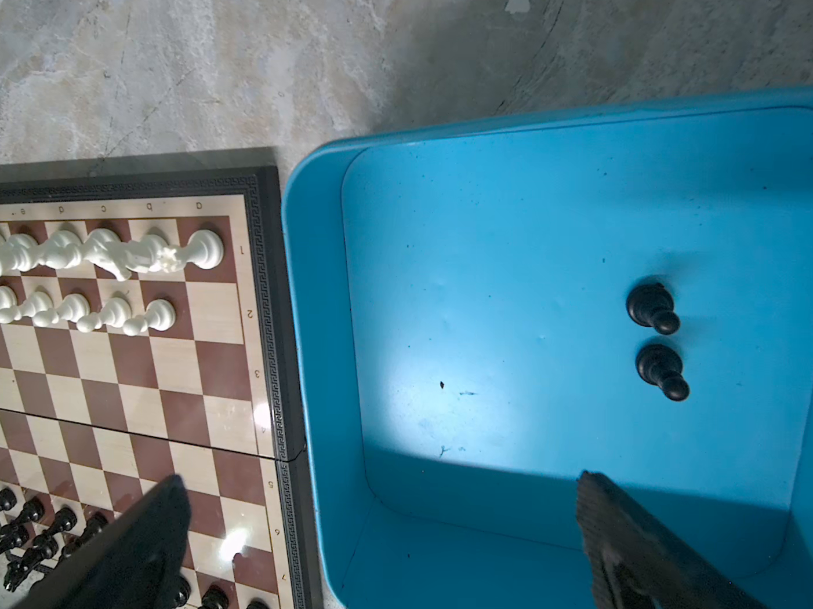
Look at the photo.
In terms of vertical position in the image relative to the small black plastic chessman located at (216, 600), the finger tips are further up.
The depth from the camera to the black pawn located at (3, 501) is 29.8 centimetres.
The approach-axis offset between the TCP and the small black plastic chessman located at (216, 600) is 7.6 centimetres.
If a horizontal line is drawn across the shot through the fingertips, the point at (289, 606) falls below it.
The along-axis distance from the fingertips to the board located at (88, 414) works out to 12.8 centimetres.
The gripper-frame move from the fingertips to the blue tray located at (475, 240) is 4.3 centimetres to the right, 2.2 centimetres up and 9.6 centimetres forward.
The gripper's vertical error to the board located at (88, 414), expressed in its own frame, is 10.3 centimetres down.
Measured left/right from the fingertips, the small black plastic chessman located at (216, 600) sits 10.4 centimetres to the left.
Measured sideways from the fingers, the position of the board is 18.6 centimetres to the left.
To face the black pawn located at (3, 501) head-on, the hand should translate 28.5 centimetres to the left and 19.2 centimetres down.
